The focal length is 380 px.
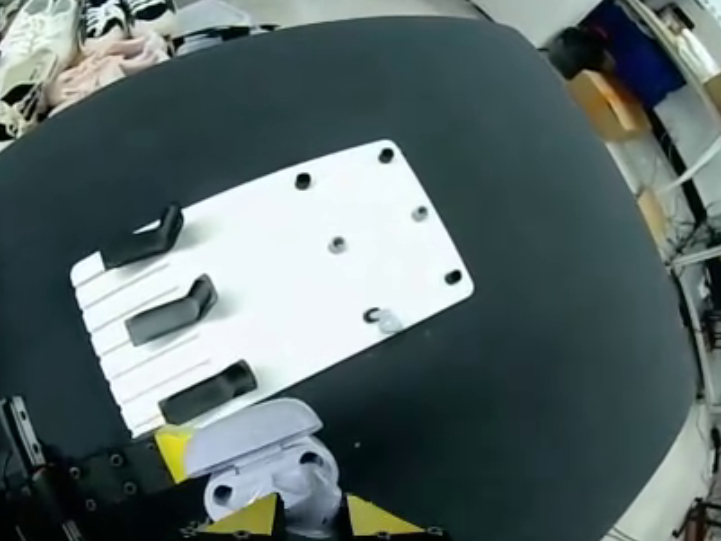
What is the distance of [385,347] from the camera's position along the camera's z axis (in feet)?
0.963

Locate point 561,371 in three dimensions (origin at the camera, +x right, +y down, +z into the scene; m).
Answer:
(0.208, 0.090, 0.339)

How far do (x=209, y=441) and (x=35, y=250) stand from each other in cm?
27.8

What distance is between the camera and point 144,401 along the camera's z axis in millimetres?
227

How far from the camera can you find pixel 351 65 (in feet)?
1.220

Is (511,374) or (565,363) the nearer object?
(511,374)

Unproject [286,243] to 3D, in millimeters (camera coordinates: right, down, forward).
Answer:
(-55, -21, 287)

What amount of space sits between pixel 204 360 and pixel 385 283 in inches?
5.90

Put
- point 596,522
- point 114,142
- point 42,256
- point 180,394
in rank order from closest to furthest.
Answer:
point 180,394 < point 42,256 < point 114,142 < point 596,522

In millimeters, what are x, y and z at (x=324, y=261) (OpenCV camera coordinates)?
(-27, -7, 291)

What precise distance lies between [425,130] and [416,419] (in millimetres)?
276

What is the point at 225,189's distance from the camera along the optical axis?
29.5cm

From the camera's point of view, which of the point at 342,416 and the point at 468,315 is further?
the point at 468,315

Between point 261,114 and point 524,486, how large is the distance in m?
0.427

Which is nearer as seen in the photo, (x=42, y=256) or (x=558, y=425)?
(x=42, y=256)

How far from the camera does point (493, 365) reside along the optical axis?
0.317m

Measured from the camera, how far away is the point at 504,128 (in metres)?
0.406

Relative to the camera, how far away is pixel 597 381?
35.3cm

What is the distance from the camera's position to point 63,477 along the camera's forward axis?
0.311ft

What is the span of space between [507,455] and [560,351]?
0.119 m

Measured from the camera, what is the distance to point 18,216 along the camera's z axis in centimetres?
24.1

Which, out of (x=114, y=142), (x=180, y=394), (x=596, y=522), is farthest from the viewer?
(x=596, y=522)

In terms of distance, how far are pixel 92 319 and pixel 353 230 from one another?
0.706ft
